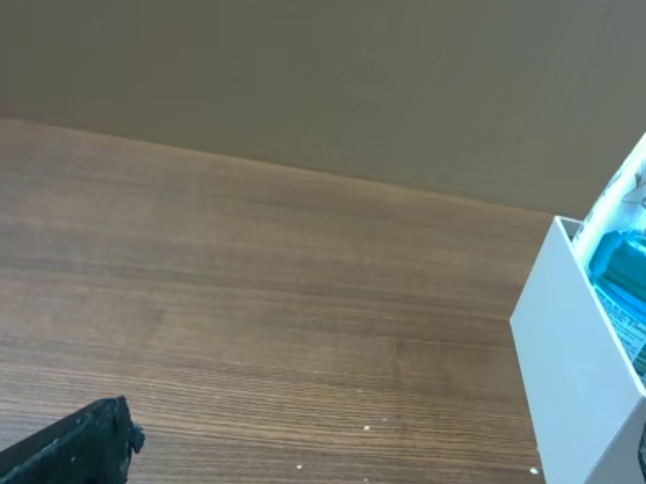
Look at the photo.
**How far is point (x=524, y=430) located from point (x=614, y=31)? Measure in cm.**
43.6 centimetres

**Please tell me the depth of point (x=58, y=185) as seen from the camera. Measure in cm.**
50.2 centimetres

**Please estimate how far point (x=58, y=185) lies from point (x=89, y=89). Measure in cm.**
14.0 centimetres

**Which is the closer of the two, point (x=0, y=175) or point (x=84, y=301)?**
Point (x=84, y=301)

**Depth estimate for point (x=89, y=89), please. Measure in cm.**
58.7 centimetres

